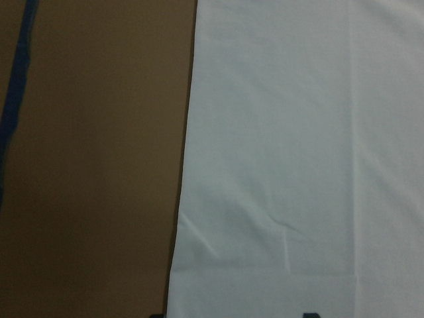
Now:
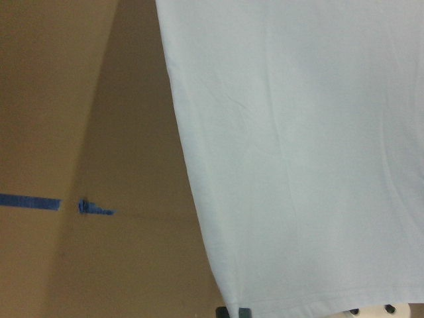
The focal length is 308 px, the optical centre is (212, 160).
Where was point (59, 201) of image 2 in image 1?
out of view
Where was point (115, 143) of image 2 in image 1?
out of view
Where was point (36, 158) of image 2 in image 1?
out of view
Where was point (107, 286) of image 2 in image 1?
out of view
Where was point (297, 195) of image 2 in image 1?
out of view
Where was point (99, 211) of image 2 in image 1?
out of view
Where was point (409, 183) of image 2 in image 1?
out of view
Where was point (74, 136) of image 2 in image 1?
out of view
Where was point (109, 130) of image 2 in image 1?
out of view
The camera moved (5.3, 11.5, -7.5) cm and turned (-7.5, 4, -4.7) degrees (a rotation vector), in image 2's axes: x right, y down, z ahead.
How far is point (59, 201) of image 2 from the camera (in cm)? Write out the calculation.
Same point in image 1: out of view, so can't triangulate
Estimated depth ~ 27.2 cm
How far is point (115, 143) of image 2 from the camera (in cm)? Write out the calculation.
Same point in image 1: out of view, so can't triangulate
Estimated depth ~ 28.8 cm
